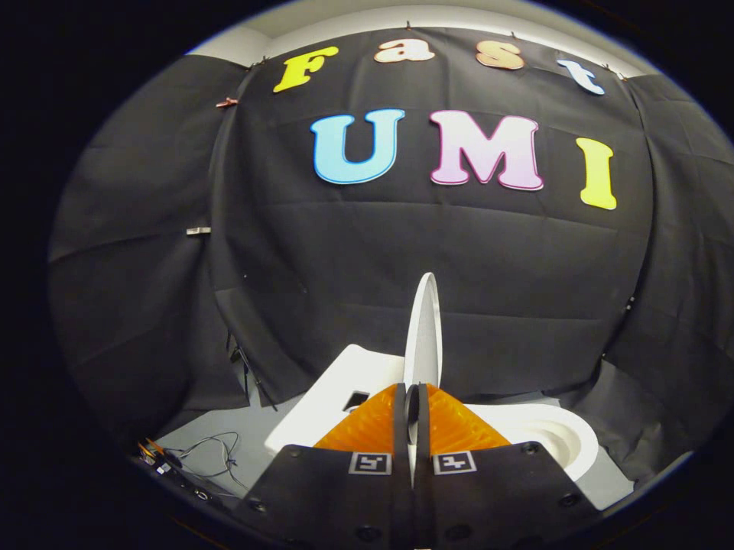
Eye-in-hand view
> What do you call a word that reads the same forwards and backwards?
A palindrome
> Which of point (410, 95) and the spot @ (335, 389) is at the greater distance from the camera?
point (410, 95)
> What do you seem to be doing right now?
You seem to be holding up a thin white object by its edge, perhaps to move it or set it down.
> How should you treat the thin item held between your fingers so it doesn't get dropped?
Keep a steady, firm grip on its edge and move it slowly without squeezing too hard.
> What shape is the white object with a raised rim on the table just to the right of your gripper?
It has a rounded outline with a curved rim.
